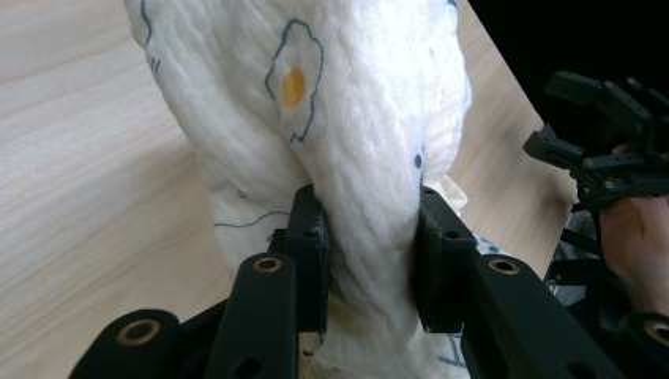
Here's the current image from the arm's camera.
what depth is point 516,212 at
I need it in meters.

0.346 m

Let me check the distance from point 516,212 to point 16,117. I need it in meters.

0.387 m

I'd like the distance from the camera to point 29,324. I need it in meters.

0.148 m

depth from camera for point 540,133
I need it in meters.

0.288 m

What's the straight distance from point 407,165 over to point 87,187 in meters?

0.163 m

Is it more than 0.2 m from the camera to point 407,165? Yes or no?

no

Please estimate how far point 175,68 lies from point 29,324. I need it in meters.

0.134 m

